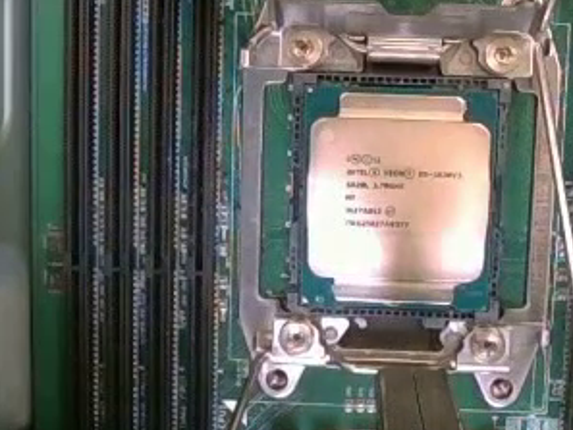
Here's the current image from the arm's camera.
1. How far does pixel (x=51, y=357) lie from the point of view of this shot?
20.0 cm
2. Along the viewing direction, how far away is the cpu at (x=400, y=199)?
17.6 cm
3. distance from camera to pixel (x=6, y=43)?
18.2 cm
